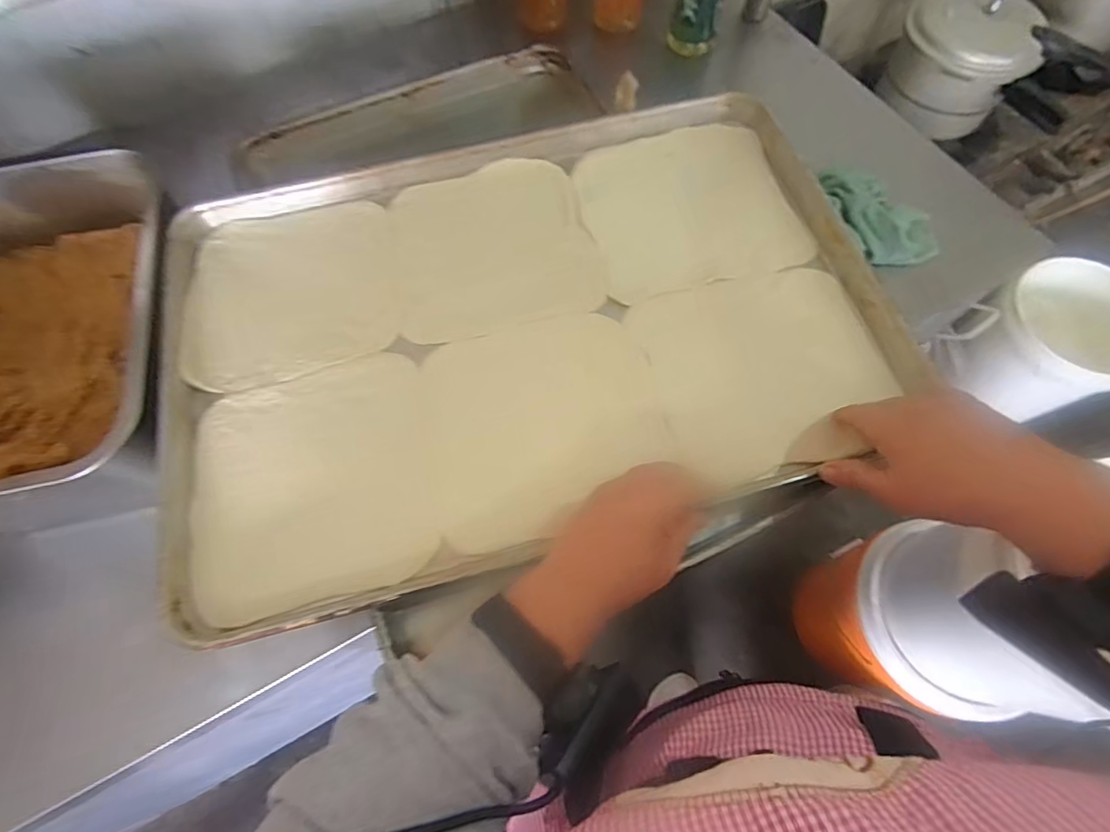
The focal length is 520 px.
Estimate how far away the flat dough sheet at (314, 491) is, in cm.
40.7
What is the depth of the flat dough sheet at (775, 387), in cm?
44.1
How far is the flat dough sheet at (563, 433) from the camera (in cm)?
43.4
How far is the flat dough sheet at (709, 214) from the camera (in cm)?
50.6
